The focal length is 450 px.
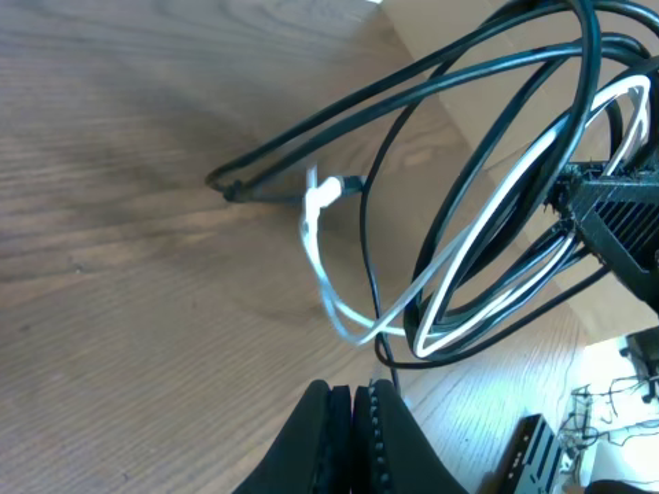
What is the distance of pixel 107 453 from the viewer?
11.08 inches

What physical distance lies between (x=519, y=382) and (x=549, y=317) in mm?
212

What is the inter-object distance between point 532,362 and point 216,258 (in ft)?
1.717

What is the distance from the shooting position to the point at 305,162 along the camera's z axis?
1.748 feet

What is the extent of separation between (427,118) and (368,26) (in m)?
0.206

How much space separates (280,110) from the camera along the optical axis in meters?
0.545

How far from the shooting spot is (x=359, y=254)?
1.702ft

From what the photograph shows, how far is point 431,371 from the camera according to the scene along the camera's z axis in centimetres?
51.1

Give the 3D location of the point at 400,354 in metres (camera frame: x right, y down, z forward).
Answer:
(0.078, 0.119, 0.488)

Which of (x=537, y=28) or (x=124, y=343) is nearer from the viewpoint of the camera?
(x=124, y=343)

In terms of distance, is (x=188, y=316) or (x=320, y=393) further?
(x=188, y=316)

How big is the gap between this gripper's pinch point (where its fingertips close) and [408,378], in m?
0.408

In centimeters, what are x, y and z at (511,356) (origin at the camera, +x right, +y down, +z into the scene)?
(26.7, 16.0, 63.9)

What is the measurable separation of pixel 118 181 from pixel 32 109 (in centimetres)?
8.0

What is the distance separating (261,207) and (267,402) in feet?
0.622

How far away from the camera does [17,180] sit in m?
0.319

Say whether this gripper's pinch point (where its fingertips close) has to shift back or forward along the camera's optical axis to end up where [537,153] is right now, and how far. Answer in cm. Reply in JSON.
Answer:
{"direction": "forward", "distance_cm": 7.7}

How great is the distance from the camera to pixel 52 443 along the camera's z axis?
26.7 centimetres

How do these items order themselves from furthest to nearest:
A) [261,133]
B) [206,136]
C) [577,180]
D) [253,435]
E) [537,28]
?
[537,28]
[261,133]
[206,136]
[253,435]
[577,180]

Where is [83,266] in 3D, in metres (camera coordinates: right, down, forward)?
(-0.173, 0.014, 0.322)

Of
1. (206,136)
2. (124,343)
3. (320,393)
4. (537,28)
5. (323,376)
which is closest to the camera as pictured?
(320,393)

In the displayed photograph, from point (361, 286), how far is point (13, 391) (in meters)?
0.322

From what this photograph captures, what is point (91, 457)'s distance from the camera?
0.275 meters

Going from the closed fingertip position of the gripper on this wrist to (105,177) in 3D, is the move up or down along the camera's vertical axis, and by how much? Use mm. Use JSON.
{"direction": "up", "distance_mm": 89}

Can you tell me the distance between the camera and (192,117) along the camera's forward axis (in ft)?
1.473

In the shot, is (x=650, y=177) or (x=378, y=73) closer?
(x=650, y=177)

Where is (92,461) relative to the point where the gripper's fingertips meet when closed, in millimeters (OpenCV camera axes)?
(-147, 96, 179)
